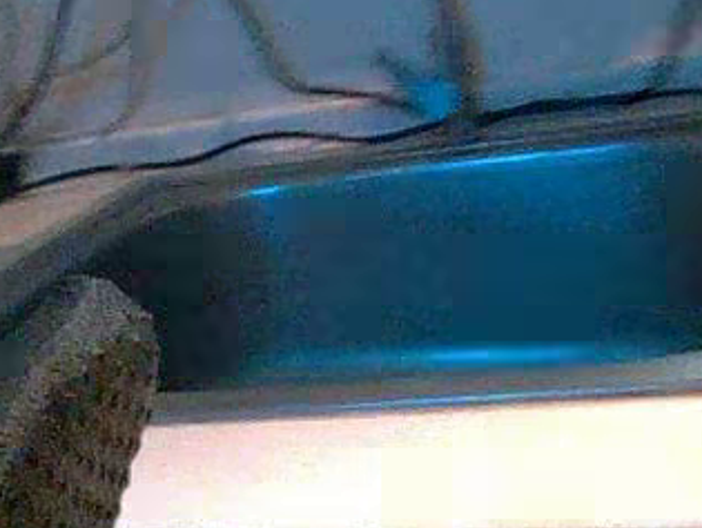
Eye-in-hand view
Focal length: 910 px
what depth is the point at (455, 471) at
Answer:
25.7 cm
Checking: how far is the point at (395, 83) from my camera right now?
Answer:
71.9 cm
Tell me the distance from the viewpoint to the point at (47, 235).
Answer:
64.5 cm
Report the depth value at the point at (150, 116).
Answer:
78.9 cm
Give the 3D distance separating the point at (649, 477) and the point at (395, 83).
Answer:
52.5 cm
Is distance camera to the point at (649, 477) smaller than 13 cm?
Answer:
No
